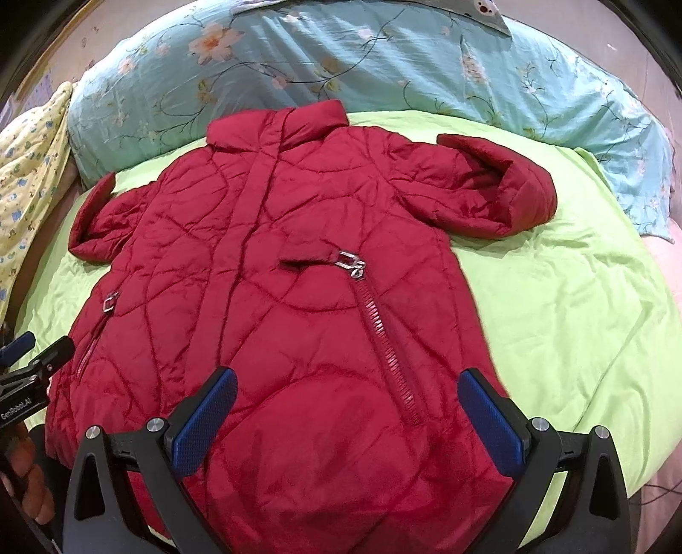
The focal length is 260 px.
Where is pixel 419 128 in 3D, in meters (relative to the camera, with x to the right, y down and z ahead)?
(0.140, -0.310, 0.418)

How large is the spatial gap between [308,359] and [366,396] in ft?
0.16

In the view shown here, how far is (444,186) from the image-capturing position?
30.7 cm

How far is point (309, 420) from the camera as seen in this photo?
14.7cm

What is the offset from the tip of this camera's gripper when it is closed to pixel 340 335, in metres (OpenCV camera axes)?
(-0.005, -0.005, 0.058)

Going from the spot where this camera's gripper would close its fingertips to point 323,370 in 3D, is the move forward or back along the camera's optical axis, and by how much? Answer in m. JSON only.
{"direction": "forward", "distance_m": 0.041}

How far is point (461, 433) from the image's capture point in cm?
13.6

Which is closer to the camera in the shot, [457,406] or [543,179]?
[457,406]

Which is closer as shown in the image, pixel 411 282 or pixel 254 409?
pixel 254 409

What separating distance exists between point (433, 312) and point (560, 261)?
208 millimetres

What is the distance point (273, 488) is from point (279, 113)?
1.779 ft

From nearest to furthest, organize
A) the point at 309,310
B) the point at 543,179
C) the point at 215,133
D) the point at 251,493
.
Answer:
1. the point at 251,493
2. the point at 309,310
3. the point at 543,179
4. the point at 215,133

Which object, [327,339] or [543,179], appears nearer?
[327,339]

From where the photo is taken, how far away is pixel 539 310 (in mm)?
208

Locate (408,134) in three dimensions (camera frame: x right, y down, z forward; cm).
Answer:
(11.5, -28.6, 40.8)

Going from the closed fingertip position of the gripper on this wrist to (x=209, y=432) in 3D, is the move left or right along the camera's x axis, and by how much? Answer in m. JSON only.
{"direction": "left", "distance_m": 0.052}

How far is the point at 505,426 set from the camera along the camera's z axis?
6.5 cm

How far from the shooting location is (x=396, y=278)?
0.699 ft

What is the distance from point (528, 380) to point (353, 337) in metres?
0.16

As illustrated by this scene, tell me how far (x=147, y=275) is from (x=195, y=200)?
0.428 ft

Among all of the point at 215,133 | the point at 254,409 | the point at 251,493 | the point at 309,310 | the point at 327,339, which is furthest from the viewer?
the point at 215,133

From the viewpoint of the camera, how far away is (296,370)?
17.4 centimetres

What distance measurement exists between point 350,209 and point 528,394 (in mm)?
259

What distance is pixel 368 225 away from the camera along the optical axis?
268mm

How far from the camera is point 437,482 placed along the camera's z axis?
0.392 ft

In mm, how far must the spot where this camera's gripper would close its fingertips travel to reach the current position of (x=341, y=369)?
44

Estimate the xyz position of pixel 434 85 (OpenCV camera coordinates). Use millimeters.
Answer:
(185, -431, 403)
